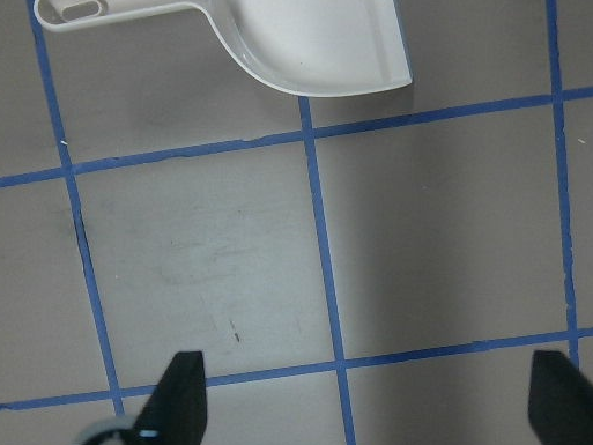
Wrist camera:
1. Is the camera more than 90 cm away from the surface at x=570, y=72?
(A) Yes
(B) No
B
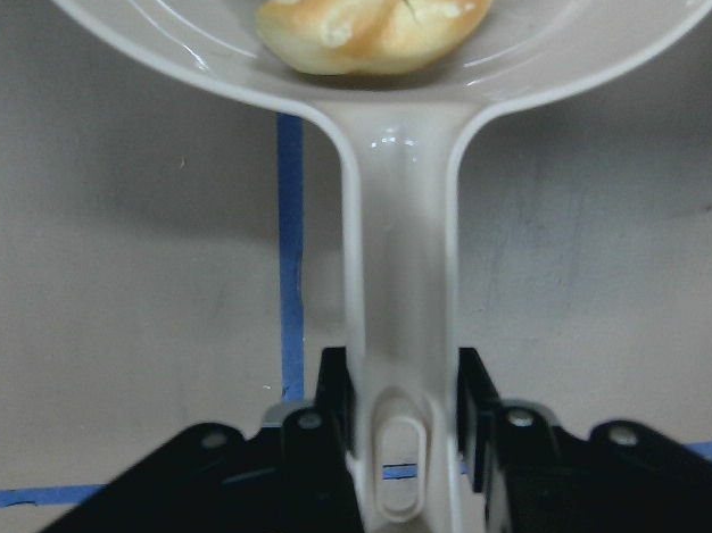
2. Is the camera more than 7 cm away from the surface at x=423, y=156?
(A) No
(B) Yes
B
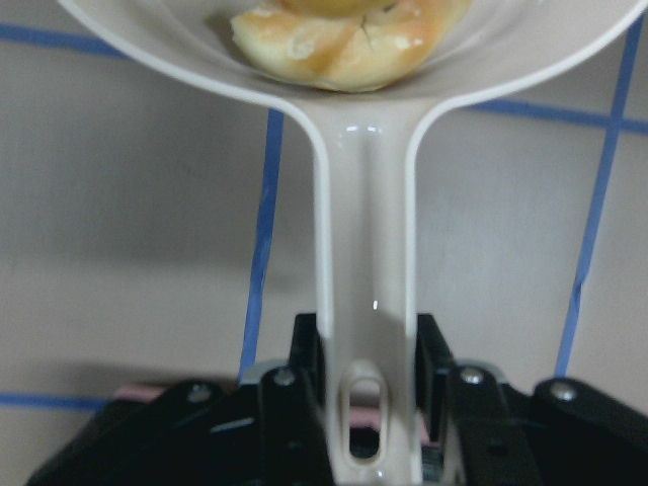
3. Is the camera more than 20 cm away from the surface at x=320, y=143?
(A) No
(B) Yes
A
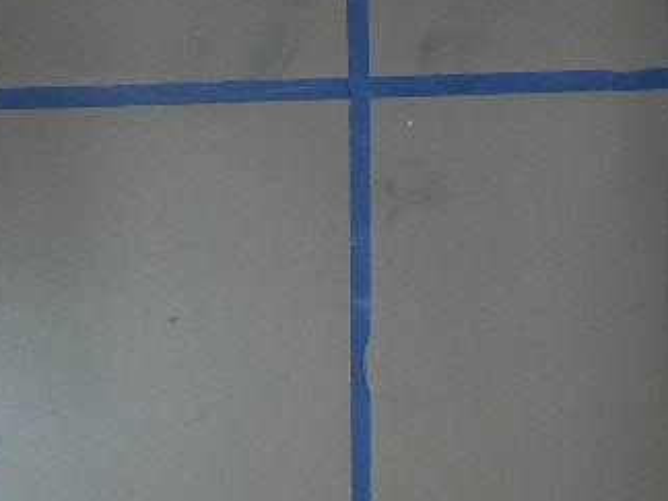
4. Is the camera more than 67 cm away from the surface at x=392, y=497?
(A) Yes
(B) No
B
